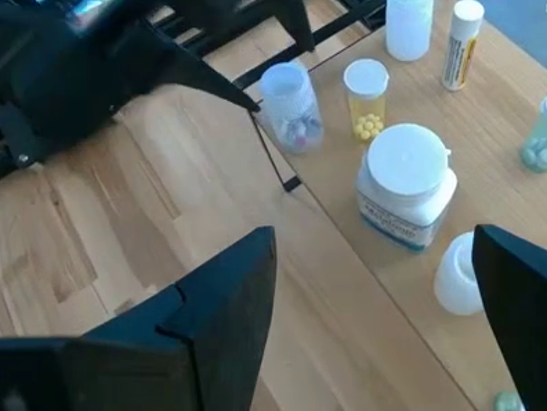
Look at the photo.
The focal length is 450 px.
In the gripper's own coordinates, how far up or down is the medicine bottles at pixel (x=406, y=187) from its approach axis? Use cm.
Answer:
Move 2.8 cm down.
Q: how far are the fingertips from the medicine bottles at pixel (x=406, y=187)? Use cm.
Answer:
Close to 10.7 cm.
